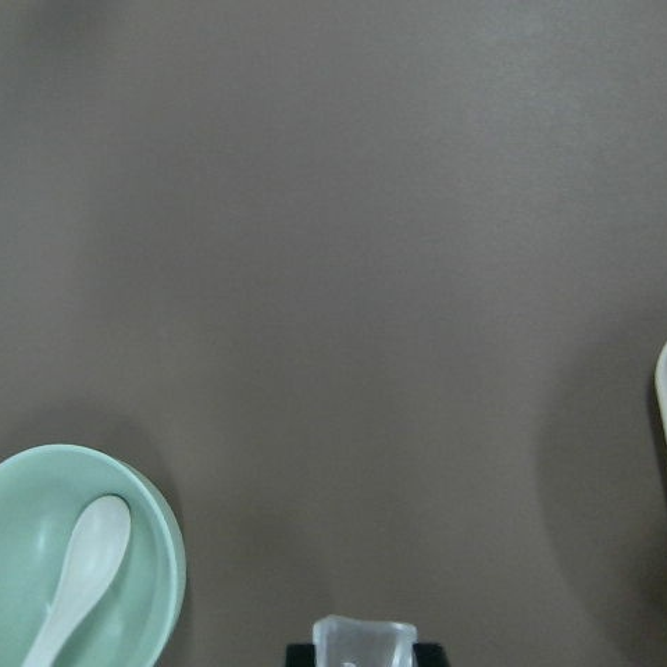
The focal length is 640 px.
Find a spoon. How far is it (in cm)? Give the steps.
Location: (99, 542)
Edge pixels: (59, 577), (104, 594)
Size in pixels = sqrt((104 - 59)^2 + (594 - 577)^2) = 48 px
Actual size: about 3.0 cm
Depth = focal length * actual size / size in pixels = 640 * 3.0 / 48 = 40.0 cm
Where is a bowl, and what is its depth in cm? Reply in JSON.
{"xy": [11, 528], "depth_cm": 36.8}
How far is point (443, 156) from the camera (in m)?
0.378
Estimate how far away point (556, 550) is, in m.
0.331
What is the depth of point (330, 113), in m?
0.399
